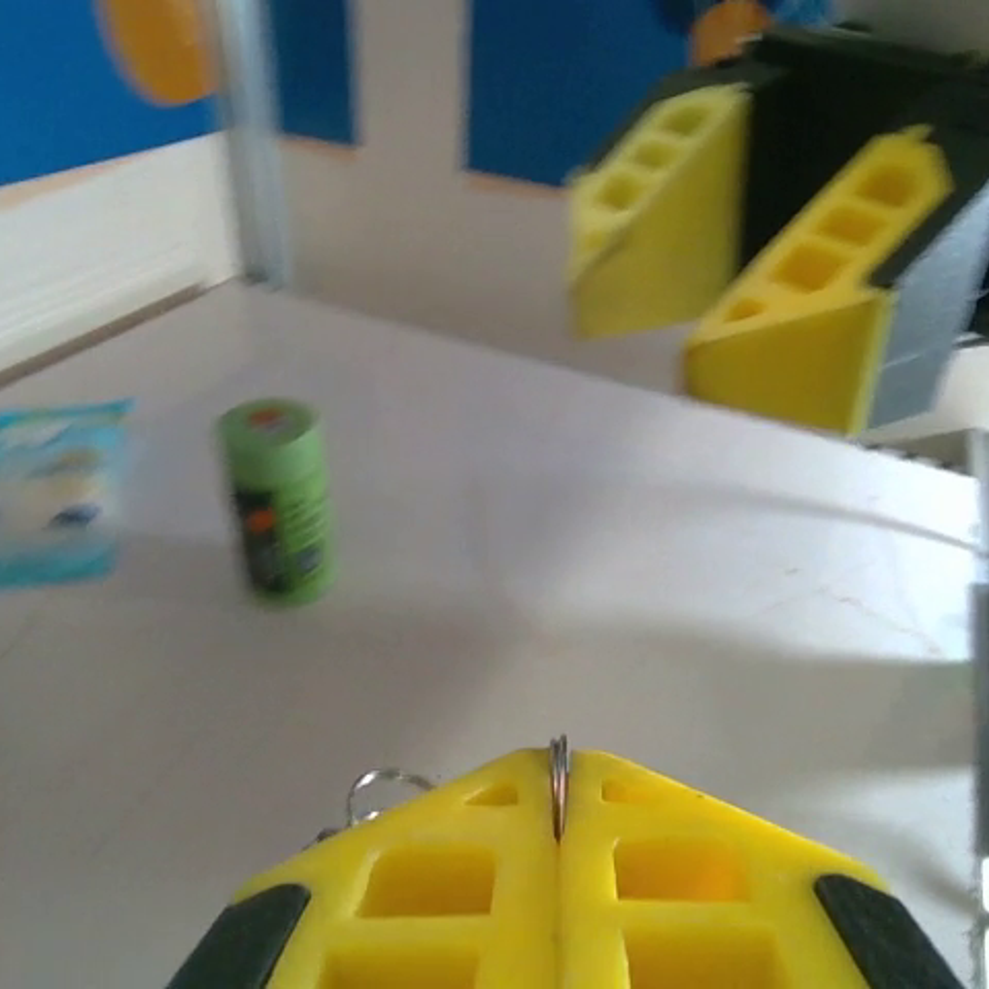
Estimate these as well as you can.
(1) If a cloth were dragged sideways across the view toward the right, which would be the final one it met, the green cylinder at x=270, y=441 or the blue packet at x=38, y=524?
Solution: The green cylinder
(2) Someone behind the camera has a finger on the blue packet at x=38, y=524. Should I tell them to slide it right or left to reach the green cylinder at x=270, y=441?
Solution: Right
